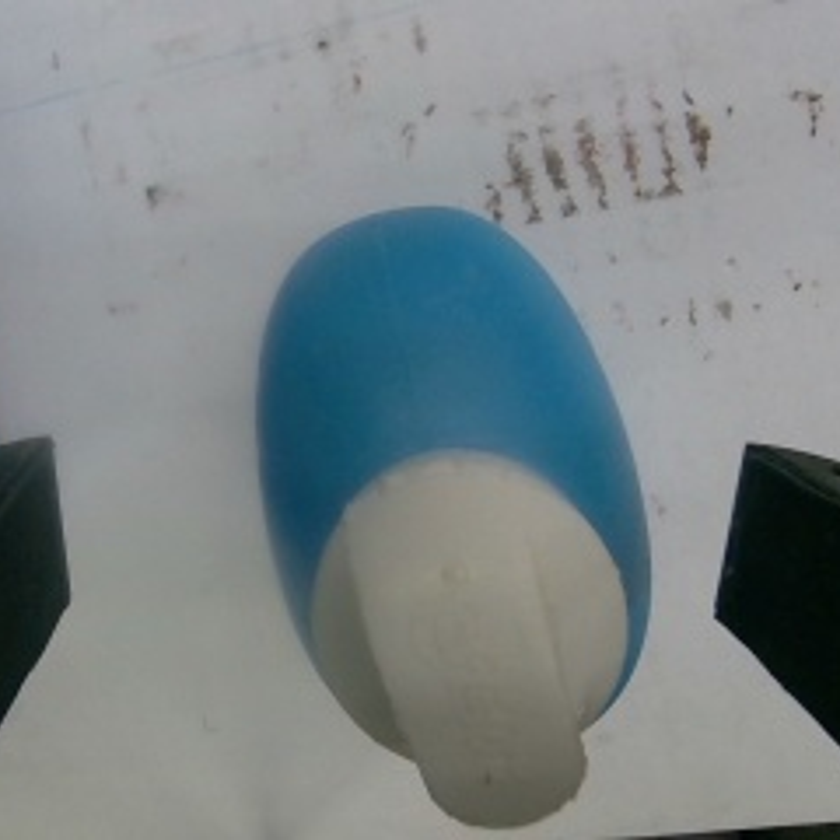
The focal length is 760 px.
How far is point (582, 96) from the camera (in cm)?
24.3
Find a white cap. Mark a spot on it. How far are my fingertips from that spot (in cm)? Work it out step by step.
Where the fingertips would meet: at (377, 471), depth ≈ 11.4 cm
White cap: at (467, 610), depth ≈ 7.2 cm
Forward = object depth − fingertip depth = 7.2 − 11.4 = -4.2 cm
Right of the fingertips ≈ 0.5 cm
Down from the fingertips ≈ 1.1 cm
Straight-line distance = √(forward² + right² + down²) = √((-4.2)² + 0.5² + 1.1²) = 4.4 cm
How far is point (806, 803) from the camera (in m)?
0.263
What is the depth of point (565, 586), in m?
0.079
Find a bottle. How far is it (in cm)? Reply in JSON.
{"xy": [453, 491], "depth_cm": 8.3}
